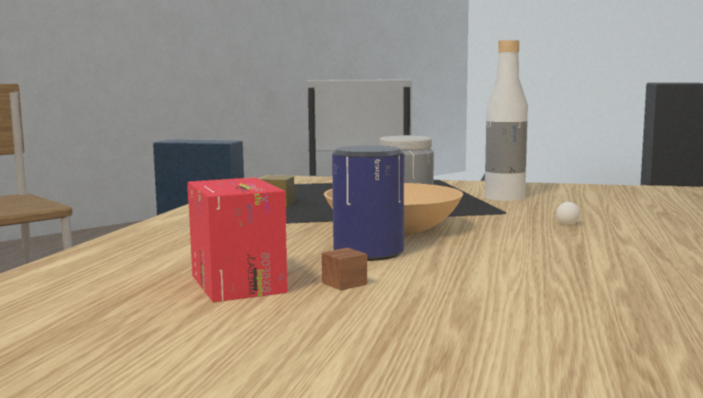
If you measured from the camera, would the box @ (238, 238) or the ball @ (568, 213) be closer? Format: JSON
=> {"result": "box"}
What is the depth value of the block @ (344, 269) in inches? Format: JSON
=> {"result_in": 25.0}
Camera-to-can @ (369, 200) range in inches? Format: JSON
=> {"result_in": 28.4}
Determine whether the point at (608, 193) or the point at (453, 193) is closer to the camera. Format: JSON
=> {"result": "point at (453, 193)"}
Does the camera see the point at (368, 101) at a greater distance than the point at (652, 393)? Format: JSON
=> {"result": true}
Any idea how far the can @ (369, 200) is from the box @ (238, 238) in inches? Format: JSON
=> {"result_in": 6.4}
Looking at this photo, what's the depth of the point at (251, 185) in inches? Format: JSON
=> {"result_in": 25.5}
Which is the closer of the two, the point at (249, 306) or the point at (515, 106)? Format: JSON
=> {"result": "point at (249, 306)"}
